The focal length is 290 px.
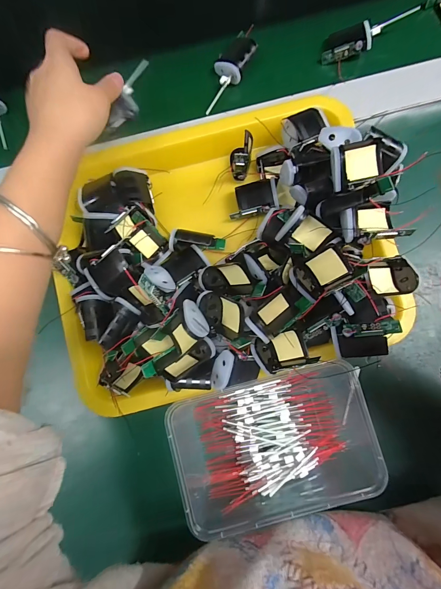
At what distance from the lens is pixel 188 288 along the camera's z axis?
276 millimetres

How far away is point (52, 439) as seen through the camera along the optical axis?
7.41 inches

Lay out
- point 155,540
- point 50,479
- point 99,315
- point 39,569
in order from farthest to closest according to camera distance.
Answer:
point 155,540, point 99,315, point 50,479, point 39,569

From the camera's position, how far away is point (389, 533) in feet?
0.729

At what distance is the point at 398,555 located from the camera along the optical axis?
0.202 metres

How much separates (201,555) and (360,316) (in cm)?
23.2

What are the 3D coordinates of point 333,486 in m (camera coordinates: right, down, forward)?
(0.106, 0.181, 0.274)

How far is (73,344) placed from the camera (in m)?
0.274

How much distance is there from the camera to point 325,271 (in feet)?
0.799

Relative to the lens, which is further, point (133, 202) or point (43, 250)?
point (133, 202)

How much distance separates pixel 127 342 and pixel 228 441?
0.143m

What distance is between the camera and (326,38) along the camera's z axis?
1.149 feet

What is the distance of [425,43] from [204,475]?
575 millimetres

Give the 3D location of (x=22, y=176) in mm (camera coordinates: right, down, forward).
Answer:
(-137, -81, 202)

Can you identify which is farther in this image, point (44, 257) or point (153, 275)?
point (153, 275)

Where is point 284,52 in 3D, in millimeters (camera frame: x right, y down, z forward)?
(80, -303, 364)

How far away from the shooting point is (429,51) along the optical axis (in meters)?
0.376

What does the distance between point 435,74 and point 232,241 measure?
0.306m

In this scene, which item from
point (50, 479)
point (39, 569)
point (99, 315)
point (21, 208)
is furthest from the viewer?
point (99, 315)

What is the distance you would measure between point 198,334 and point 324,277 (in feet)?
0.380

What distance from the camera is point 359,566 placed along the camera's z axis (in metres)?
0.203

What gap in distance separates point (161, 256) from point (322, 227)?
6.01 inches
